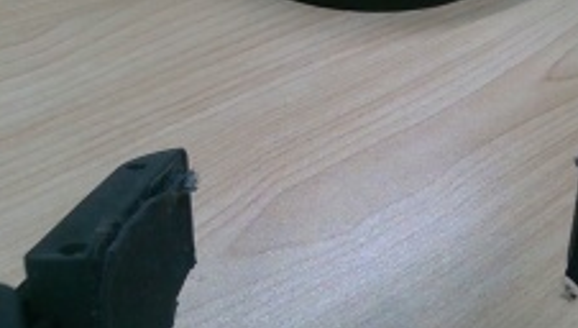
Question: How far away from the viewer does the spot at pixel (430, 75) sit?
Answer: 19.7cm

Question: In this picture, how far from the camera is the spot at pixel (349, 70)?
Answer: 20.0cm

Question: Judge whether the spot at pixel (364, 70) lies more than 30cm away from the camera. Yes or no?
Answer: no

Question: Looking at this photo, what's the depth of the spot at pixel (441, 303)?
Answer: 14.0cm

